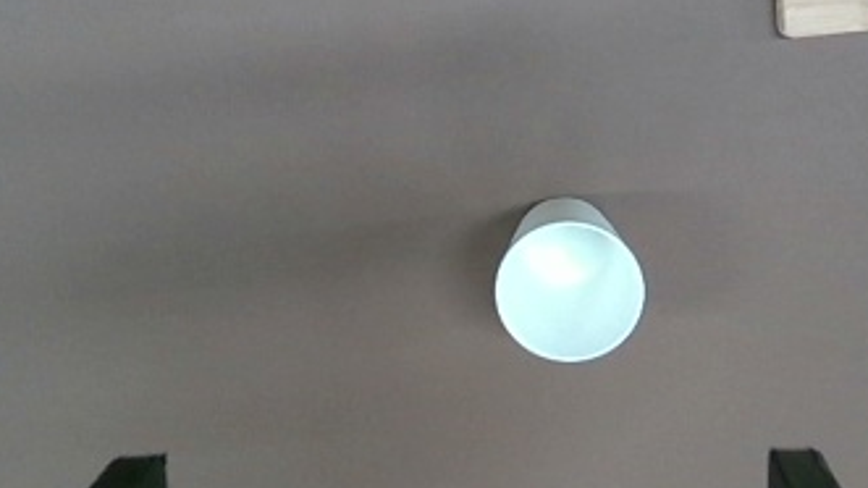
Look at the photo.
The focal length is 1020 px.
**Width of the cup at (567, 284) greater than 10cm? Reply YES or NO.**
NO.

